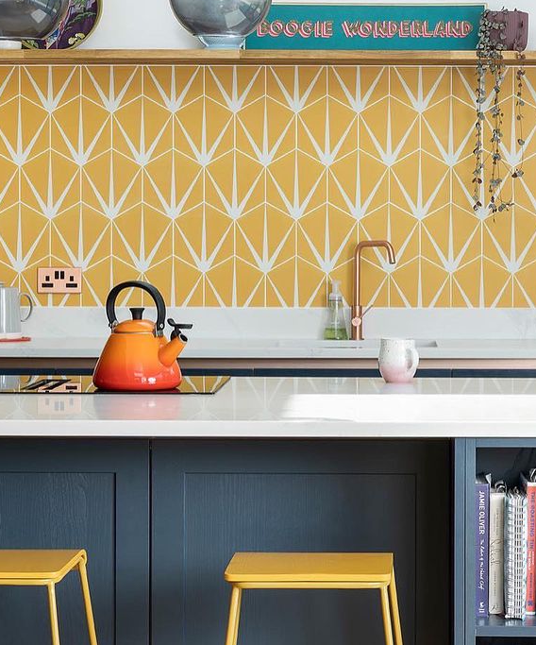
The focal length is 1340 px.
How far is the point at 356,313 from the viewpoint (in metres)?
4.91

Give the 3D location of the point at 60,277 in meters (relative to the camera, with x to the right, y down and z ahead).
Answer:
(-0.77, -0.17, 5.05)

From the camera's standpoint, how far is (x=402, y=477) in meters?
2.79

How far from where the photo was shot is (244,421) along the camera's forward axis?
2587mm

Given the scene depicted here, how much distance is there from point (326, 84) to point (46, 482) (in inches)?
99.2

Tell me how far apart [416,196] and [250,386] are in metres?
1.88

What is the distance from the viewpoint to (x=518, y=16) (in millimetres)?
4738

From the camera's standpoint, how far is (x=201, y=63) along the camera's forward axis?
488 centimetres

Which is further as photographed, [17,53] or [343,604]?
[17,53]

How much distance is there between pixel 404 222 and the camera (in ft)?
16.3

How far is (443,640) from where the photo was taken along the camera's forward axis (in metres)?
2.78

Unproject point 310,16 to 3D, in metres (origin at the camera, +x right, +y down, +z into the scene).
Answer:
(0.16, -1.11, 4.87)

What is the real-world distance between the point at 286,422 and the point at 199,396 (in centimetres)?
51

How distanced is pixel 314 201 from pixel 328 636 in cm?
245

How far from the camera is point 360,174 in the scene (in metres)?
4.97

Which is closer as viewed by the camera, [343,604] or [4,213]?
[343,604]

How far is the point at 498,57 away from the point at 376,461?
2.33 metres

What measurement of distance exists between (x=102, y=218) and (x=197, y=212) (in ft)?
1.17

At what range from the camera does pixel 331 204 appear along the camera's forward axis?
4.98 meters

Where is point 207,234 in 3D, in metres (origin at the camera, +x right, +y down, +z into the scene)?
(-0.23, -0.33, 5.02)

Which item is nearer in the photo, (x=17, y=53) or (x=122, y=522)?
(x=122, y=522)
